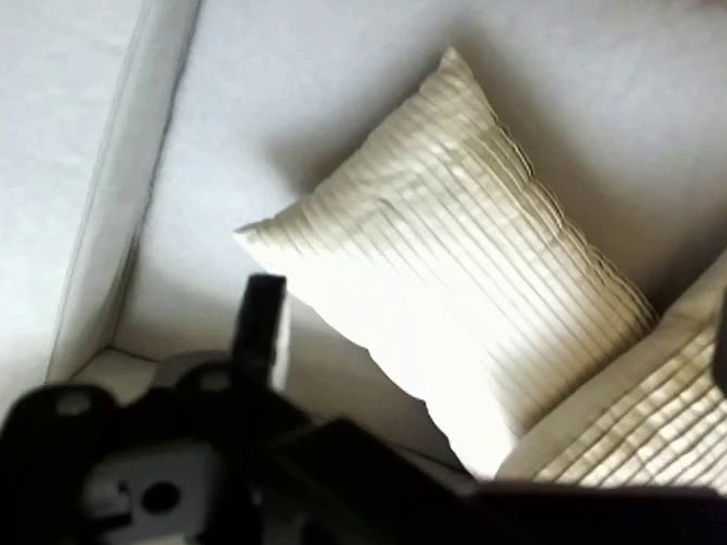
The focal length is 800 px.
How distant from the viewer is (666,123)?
2.735 ft

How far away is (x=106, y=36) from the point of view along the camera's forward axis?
773 mm

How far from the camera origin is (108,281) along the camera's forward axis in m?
0.912

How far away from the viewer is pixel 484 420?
81.3cm

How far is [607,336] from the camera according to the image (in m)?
0.798

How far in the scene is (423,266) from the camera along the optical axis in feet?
2.524

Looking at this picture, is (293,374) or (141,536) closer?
(141,536)

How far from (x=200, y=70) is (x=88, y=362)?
376 mm

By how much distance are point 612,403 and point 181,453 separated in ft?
2.262

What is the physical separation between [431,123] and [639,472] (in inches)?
14.40

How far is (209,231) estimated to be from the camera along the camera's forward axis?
2.959 feet

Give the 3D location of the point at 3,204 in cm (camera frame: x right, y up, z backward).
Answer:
(-37.7, 7.2, -82.7)

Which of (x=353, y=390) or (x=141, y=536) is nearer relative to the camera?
(x=141, y=536)

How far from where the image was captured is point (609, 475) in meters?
0.724

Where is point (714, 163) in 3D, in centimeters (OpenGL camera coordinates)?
(36.3, 11.4, -84.2)

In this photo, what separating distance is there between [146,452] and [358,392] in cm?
83.3

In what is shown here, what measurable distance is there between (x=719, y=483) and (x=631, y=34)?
43.7 cm

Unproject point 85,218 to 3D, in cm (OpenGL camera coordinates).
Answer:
(-29.0, 5.7, -82.8)

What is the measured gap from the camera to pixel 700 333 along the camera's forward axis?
750mm

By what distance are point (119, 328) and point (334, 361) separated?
0.862 feet

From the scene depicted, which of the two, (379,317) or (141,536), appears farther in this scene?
(379,317)
